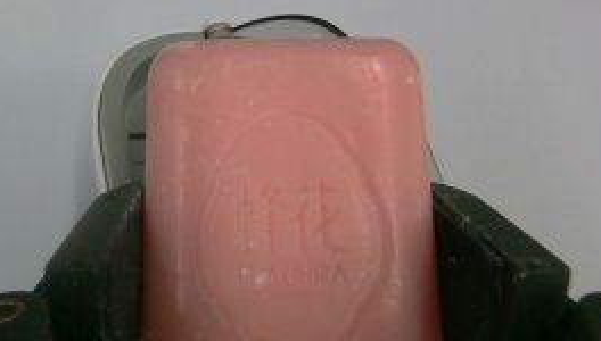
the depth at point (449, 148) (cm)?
22.3 cm
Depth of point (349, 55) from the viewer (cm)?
8.3 cm
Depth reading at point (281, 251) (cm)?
7.6 cm
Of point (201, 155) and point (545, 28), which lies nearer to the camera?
Point (201, 155)
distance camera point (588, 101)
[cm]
25.3 cm
